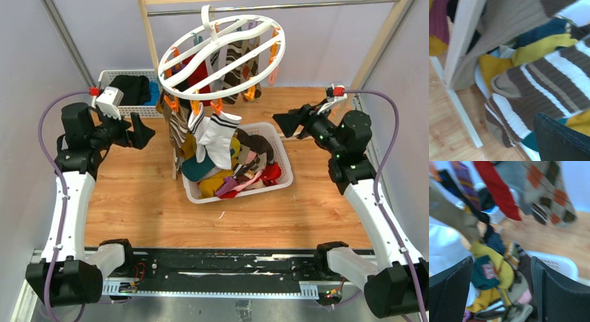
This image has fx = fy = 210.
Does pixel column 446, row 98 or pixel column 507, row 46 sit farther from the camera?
Pixel column 446, row 98 is more distant.
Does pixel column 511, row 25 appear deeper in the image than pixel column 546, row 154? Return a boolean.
True
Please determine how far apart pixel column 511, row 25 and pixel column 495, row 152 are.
I get 29.8 cm.
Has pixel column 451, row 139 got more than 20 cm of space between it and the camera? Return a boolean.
True
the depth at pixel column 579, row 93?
About 20.0 cm from the camera.
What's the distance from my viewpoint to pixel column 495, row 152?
Maybe 41.3 cm.
